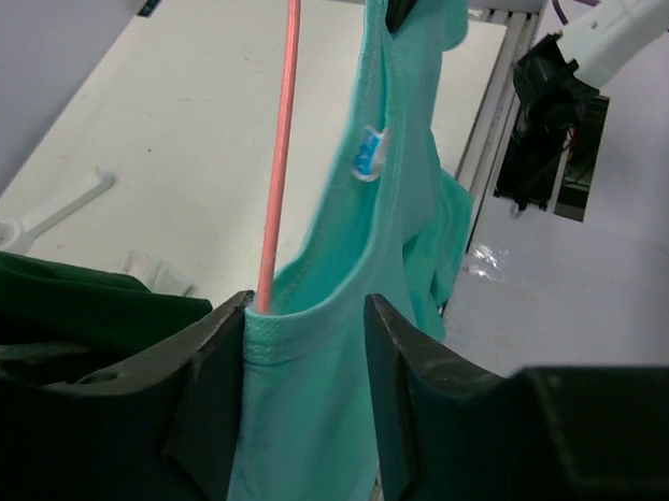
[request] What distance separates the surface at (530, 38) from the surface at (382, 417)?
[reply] 29.7 in
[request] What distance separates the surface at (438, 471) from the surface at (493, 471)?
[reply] 0.8 in
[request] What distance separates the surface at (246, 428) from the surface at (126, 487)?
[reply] 3.3 in
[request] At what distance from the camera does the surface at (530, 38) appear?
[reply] 26.9 in
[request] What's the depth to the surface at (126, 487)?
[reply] 2.5 in
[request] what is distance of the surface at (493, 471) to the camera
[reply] 1.8 in
